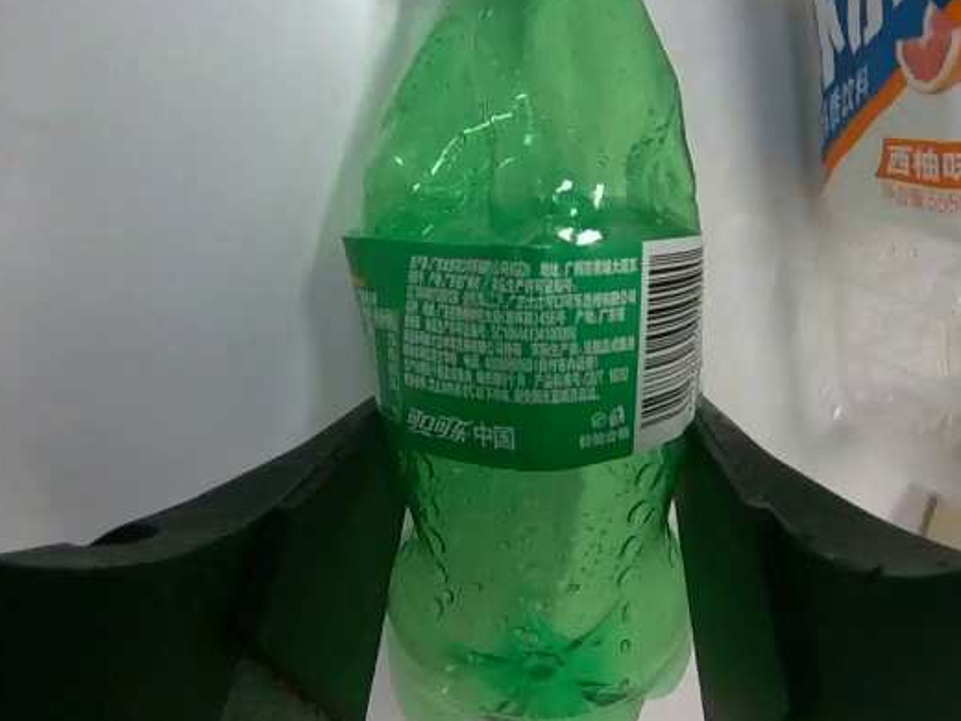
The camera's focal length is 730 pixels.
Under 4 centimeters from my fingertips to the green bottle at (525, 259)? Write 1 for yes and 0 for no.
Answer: 0
